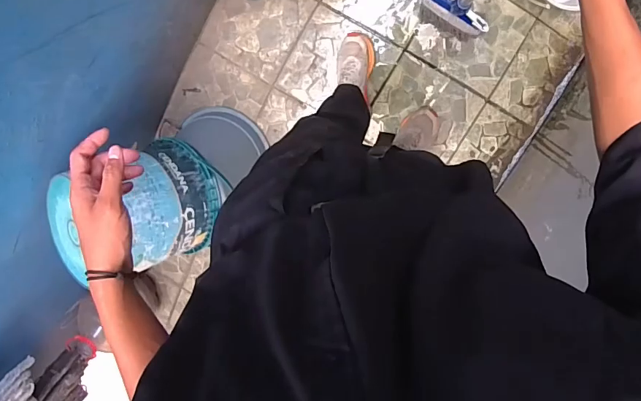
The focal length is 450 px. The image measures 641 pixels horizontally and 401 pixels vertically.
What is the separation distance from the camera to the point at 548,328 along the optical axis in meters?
0.217

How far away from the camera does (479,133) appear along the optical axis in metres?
1.359

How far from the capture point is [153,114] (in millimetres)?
1451

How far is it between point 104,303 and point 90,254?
0.047 m

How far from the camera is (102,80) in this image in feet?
3.304

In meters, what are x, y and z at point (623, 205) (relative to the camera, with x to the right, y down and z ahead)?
(0.241, 0.013, 0.306)

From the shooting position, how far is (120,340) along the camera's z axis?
0.383m

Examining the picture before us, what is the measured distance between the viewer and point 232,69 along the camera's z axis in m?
1.409

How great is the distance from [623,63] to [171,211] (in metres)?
0.969

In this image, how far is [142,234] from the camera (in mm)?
974

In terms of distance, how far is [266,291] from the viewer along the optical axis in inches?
12.28

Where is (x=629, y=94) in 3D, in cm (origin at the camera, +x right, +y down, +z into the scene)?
(26.4, -8.5, 31.5)

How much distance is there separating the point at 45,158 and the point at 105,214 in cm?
72.8

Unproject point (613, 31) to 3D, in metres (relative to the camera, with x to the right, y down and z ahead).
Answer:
(0.255, -0.144, 0.315)

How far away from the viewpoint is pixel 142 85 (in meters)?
1.249
